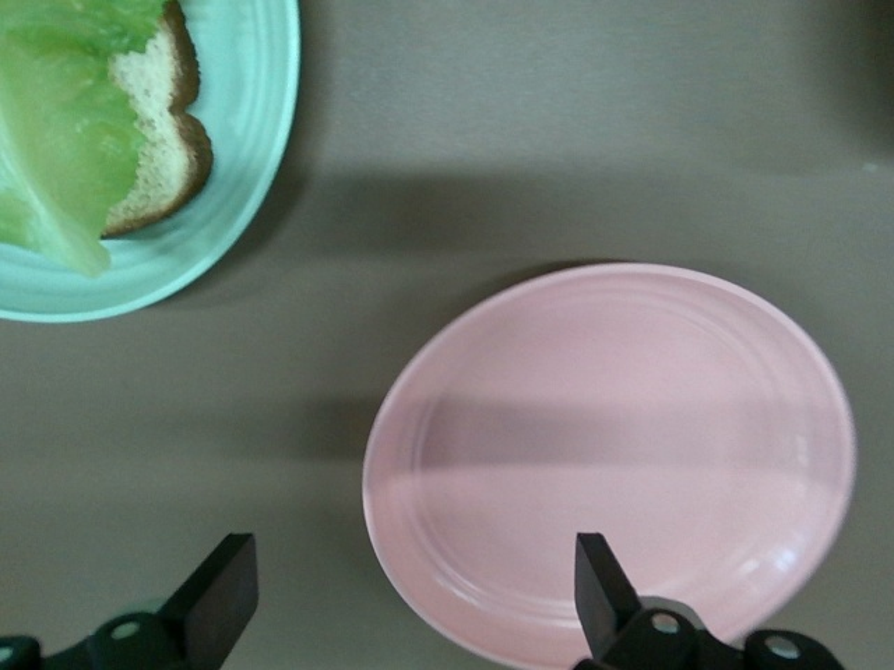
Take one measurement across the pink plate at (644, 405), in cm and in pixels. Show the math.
Physical size ≈ 19.2 cm
Edge pixels: (365, 505), (849, 420)
Size in the image = √((849 - 365)² + (505 - 420)²) = 491 px
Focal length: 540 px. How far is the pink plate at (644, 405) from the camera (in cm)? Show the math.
Depth = focal length · physical size / size in the image = 540 · 19.2 / 491 = 21.1 cm
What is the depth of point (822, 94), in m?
0.19
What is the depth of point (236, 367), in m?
0.23
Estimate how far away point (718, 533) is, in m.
0.24
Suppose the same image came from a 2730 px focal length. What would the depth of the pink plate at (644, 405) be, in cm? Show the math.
Depth = focal length · physical size / size in the image = 2730 · 19.2 / 491 = 106.8 cm
